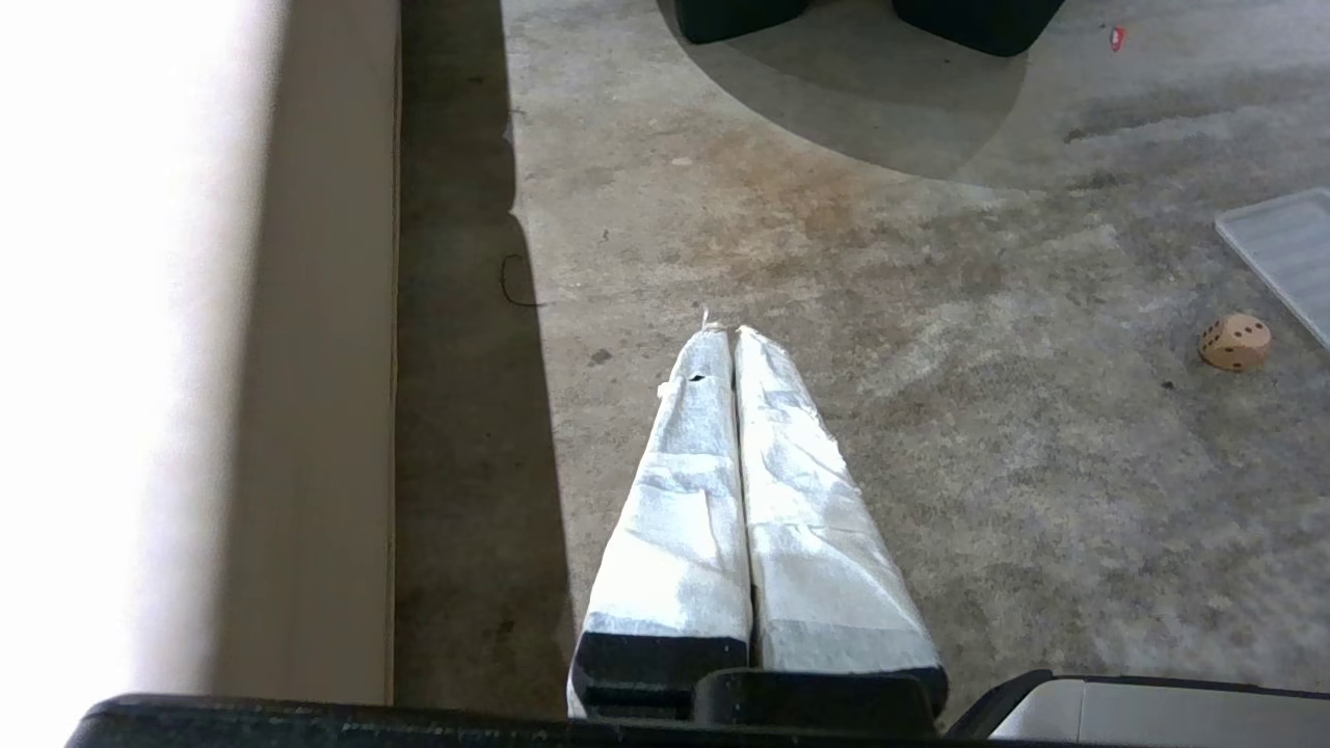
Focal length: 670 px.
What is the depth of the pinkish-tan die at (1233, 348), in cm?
76.4
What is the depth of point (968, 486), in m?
0.746
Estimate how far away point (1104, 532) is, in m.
0.720
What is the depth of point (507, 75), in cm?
108.7
